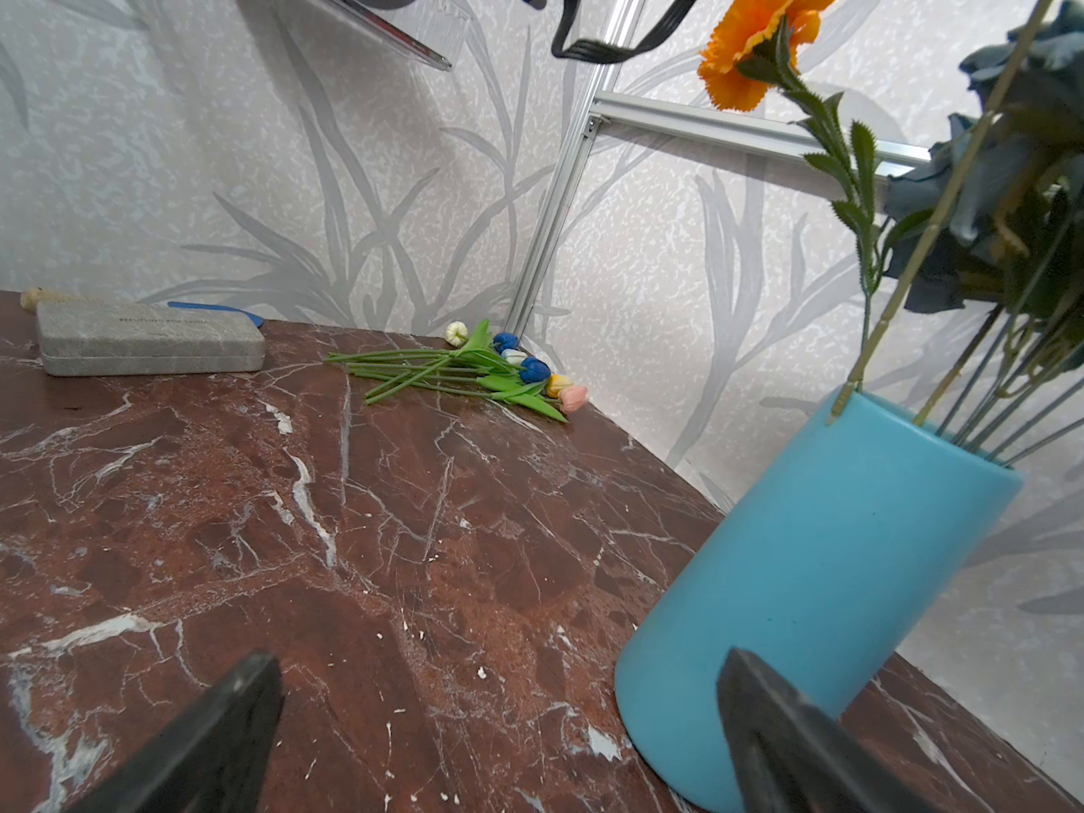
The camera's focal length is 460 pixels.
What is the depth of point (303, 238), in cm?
63.7
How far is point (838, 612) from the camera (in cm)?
19.9
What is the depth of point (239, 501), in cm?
32.3
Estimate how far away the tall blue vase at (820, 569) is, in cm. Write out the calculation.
Real size ≈ 20.7 cm
Edge pixels: (659, 774), (930, 431)
Size in pixels = √((930 − 659)² + (774 − 431)²) = 437 px
Depth = focal length × real size ÷ size in pixels = 460 × 20.7 ÷ 437 = 21.8 cm
